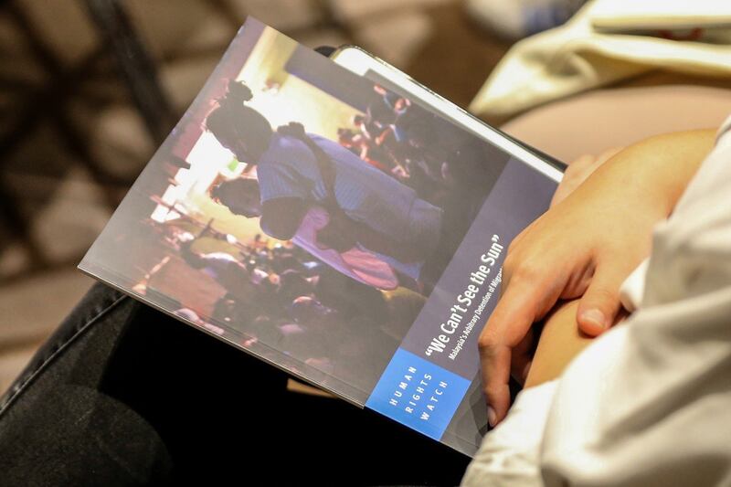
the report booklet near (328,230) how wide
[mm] Approx. 235 mm.
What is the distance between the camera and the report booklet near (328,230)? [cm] Approx. 78.5 cm.
